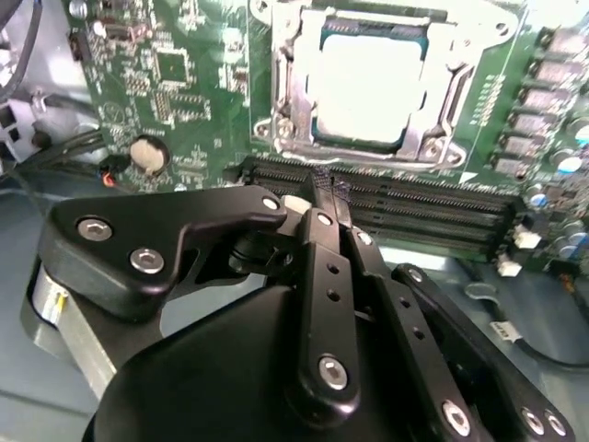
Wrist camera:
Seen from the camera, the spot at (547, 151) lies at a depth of 0.16 m.
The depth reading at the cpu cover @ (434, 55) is 0.14 m.
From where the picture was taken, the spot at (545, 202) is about 0.17 m away.
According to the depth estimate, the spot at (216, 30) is 0.16 m from the camera.
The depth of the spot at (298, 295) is 0.08 m.
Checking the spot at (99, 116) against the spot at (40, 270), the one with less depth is the spot at (40, 270).
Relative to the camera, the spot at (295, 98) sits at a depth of 0.16 m.
